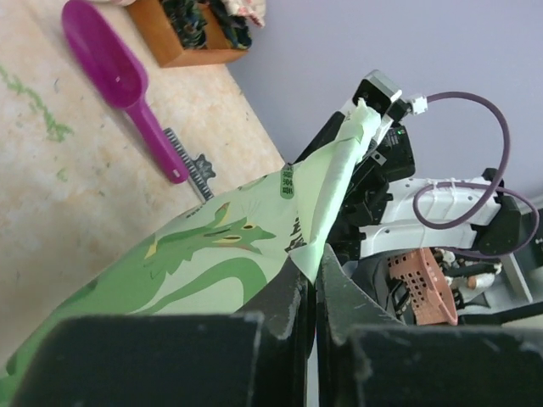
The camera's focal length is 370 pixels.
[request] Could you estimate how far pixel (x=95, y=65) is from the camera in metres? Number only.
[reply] 0.451
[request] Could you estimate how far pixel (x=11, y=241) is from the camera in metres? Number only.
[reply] 0.324
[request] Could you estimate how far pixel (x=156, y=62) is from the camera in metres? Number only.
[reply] 0.585
